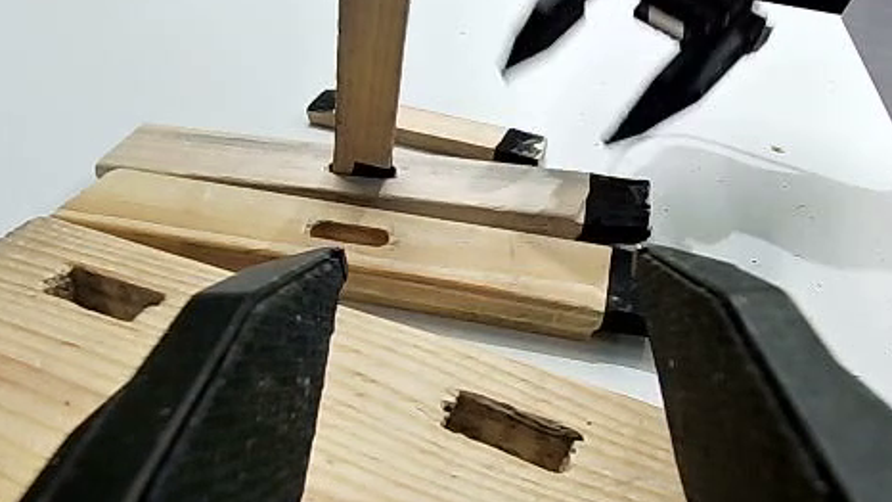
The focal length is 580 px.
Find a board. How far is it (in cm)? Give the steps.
Location: (487, 274)
Opposite edges: (62, 207), (628, 298)
Size in the image = √((628 − 62)² + (298 − 207)²) = 573 px
True size ≈ 22.2 cm
Depth = focal length × true size ÷ size in the image = 580 × 22.2 ÷ 573 = 22.5 cm
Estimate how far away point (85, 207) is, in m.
0.23
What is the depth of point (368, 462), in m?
0.15
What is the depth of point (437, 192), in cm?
25.2
